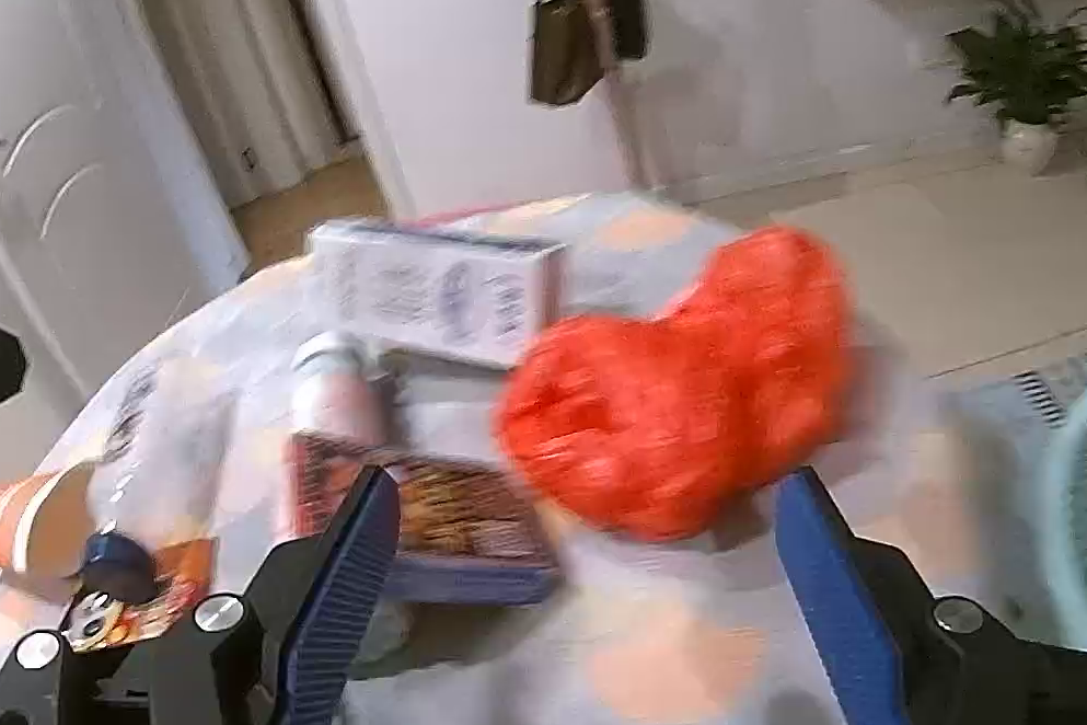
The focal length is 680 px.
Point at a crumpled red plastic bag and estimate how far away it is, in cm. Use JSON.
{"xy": [683, 388], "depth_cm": 22.2}
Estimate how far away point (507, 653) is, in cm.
21.1
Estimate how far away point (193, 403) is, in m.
0.346
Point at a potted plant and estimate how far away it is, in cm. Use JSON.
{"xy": [1028, 76], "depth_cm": 147.9}
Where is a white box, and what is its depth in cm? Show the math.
Position in the image: (437, 284)
Opposite edges: (426, 353), (439, 232)
Size in the image = sqrt((439 - 426)^2 + (353 - 232)^2) = 122 px
Physical size: about 5.8 cm
Depth = focal length * physical size / size in the image = 680 * 5.8 / 122 = 32.3 cm
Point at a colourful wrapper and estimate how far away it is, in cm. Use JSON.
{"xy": [141, 596], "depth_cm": 24.5}
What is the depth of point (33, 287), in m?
1.177
